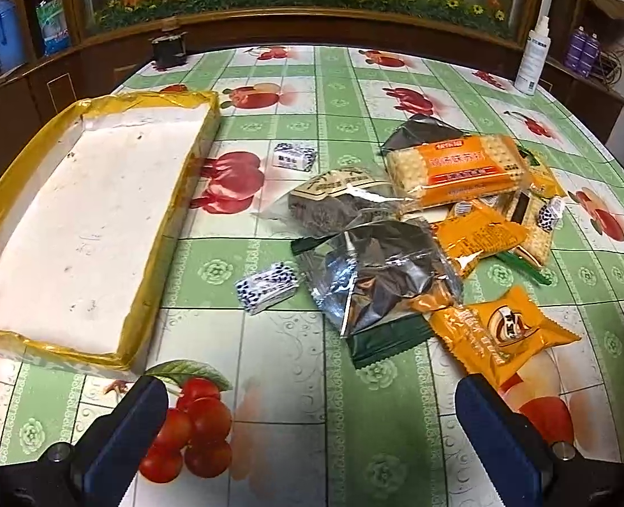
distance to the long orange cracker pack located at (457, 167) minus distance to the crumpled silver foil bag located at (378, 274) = 0.070 m.
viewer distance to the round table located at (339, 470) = 0.143 m.
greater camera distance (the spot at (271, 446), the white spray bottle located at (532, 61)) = The white spray bottle located at (532, 61).
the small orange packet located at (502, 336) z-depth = 0.181 m.
